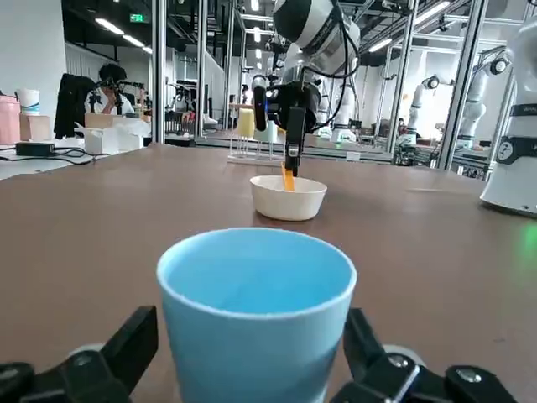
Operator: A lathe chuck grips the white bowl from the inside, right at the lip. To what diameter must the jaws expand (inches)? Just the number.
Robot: 3.9
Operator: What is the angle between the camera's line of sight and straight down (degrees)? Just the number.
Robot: 76
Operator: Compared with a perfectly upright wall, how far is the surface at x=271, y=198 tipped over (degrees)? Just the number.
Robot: 11
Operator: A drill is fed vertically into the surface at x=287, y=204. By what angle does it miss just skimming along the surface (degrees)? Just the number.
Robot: 9
